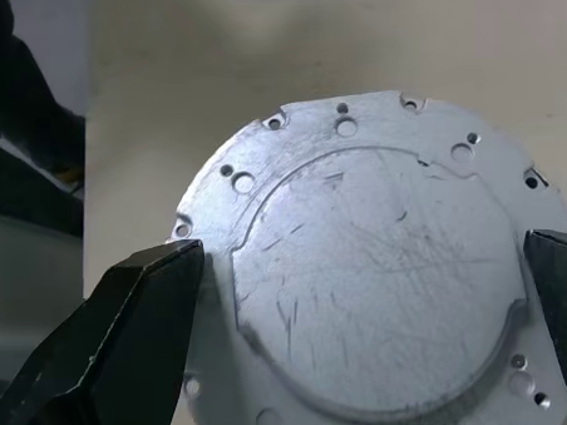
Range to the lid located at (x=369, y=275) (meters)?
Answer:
0.094
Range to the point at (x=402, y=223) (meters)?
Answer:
0.097
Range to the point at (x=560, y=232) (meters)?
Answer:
0.091
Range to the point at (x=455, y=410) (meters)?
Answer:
0.086
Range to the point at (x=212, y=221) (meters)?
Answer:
0.102
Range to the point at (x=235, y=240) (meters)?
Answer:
0.100
